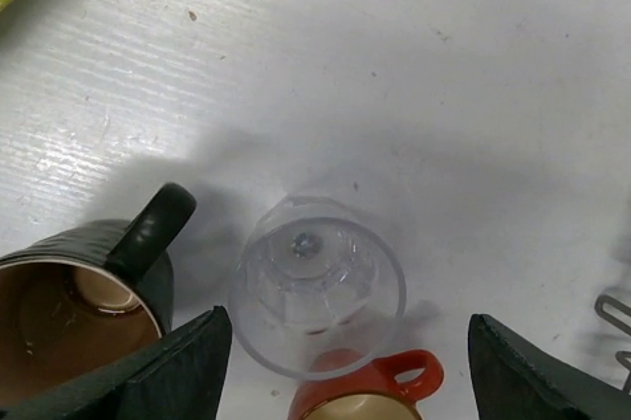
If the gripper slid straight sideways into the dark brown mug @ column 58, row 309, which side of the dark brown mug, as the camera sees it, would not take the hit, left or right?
left
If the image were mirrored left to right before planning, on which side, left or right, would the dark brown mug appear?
right
